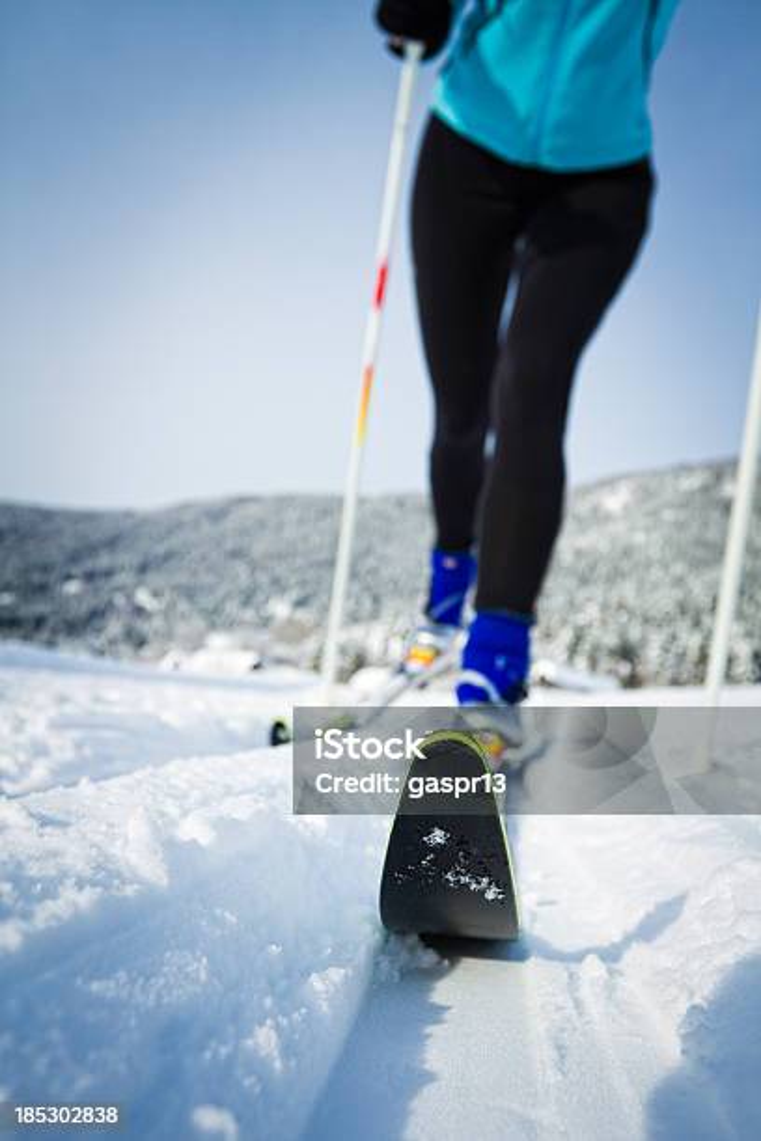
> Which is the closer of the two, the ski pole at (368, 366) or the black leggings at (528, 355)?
the black leggings
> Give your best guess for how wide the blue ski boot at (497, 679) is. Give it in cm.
10.0 cm
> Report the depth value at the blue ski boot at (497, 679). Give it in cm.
107.1 cm
